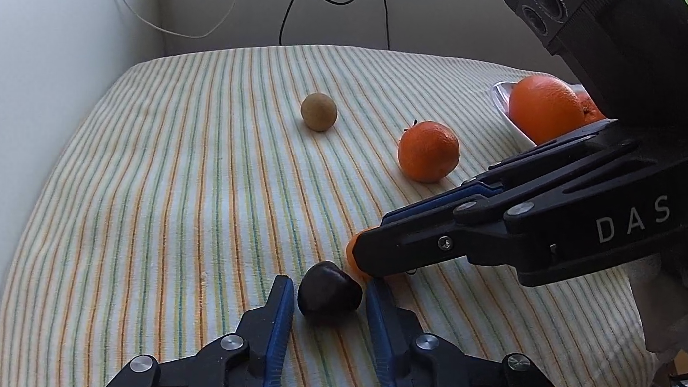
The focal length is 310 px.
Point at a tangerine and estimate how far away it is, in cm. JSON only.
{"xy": [428, 153], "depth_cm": 15.8}
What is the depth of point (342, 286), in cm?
10.6
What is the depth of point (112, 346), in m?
0.09
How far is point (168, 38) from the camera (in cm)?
41.3
